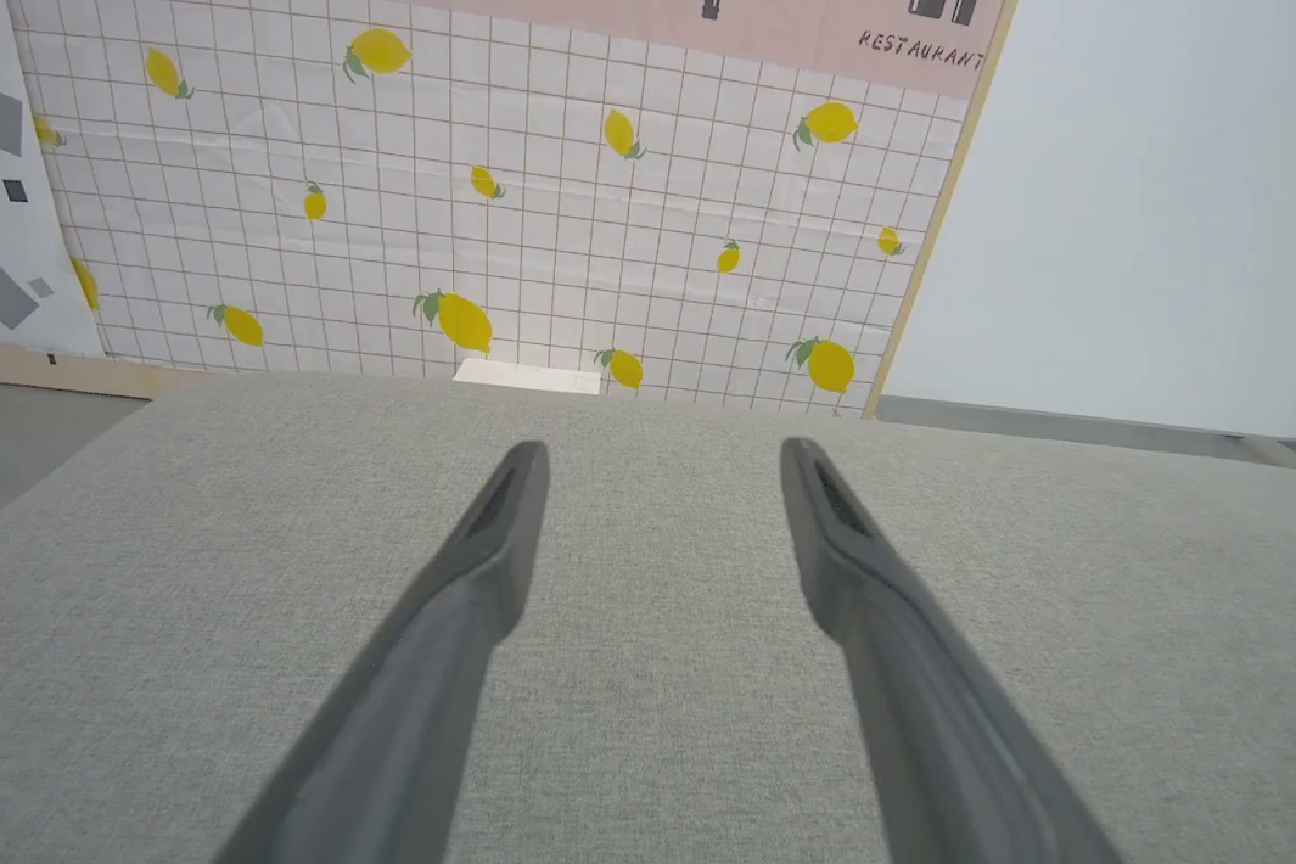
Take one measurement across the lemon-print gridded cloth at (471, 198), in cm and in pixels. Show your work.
Real size: about 115.2 cm
Edges: (49, 168), (924, 231)
Size in the image = sqrt((924 - 49)^2 + (231 - 168)^2) = 877 px
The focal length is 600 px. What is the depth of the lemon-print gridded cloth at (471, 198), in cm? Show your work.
Depth = focal length * real size / size in the image = 600 * 115.2 / 877 = 78.8 cm
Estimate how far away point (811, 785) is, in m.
0.20
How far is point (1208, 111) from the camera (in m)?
0.88
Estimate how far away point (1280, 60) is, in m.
0.84
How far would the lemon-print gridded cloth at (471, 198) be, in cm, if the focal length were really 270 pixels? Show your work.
Depth = focal length * real size / size in the image = 270 * 115.2 / 877 = 35.5 cm
